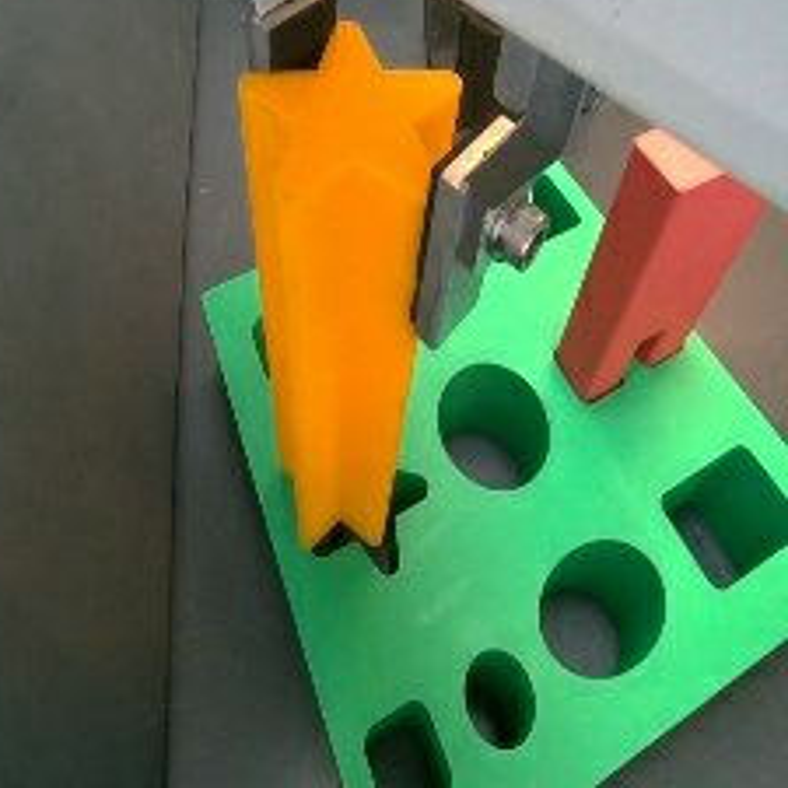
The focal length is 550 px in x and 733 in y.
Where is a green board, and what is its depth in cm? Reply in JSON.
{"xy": [439, 649], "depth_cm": 21.8}
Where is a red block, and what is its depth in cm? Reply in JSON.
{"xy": [674, 229], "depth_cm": 19.7}
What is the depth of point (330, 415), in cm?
17.2
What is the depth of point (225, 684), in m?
0.26
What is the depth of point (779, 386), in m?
0.32
